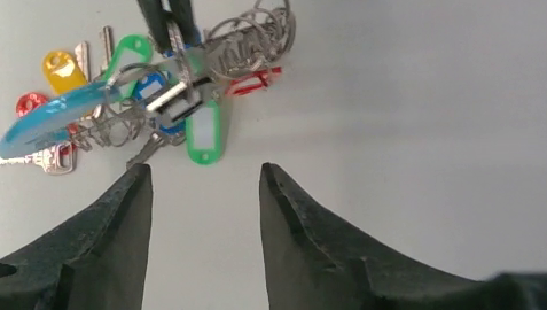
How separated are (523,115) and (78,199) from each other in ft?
1.070

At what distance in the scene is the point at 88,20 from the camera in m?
0.317

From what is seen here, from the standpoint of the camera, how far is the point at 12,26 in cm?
30.6

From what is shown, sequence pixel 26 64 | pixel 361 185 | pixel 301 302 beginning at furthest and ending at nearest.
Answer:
1. pixel 361 185
2. pixel 26 64
3. pixel 301 302

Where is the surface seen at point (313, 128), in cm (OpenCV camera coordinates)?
(2.7, -1.9, 35.3)

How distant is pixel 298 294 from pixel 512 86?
0.350m

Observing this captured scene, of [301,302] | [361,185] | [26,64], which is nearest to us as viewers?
[301,302]

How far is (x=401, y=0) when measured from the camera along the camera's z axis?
0.367 metres

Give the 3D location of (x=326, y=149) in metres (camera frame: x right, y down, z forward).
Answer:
(0.036, -0.004, 0.355)

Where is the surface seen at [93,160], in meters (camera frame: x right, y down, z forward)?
(-0.121, 0.004, 0.320)

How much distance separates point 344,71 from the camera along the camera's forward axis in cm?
35.8

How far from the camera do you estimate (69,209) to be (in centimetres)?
31.7

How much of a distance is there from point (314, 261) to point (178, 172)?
0.853 feet

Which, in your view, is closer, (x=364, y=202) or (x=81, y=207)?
(x=81, y=207)

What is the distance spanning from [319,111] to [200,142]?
8.8 cm

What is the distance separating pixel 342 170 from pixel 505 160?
12.4 cm

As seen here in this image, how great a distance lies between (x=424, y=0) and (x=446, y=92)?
0.227ft

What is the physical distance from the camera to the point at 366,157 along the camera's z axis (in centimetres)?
36.1

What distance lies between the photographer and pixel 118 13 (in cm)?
32.1

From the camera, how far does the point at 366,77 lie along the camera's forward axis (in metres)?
0.361

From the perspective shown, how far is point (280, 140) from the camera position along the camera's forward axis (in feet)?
1.141

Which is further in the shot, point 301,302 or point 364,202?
point 364,202
